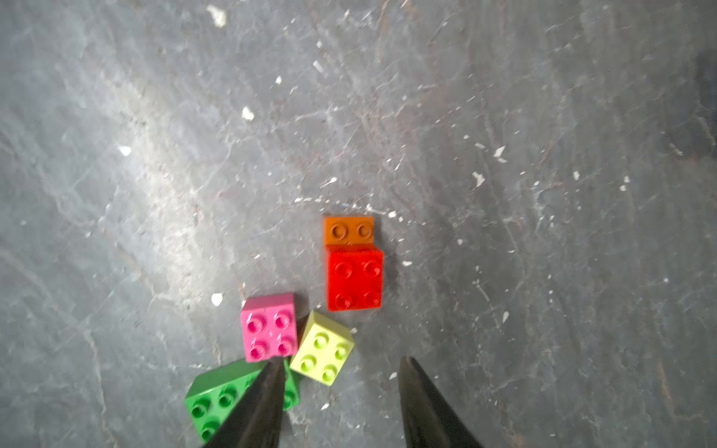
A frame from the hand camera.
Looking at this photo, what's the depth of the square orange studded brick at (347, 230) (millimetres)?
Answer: 156 millimetres
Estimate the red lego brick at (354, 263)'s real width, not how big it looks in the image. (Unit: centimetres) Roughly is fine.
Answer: 3 centimetres
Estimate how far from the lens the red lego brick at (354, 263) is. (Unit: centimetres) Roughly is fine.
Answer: 14 centimetres
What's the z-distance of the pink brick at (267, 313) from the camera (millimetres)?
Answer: 155 millimetres
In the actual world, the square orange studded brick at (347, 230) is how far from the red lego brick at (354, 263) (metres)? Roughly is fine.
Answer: 0.02 metres
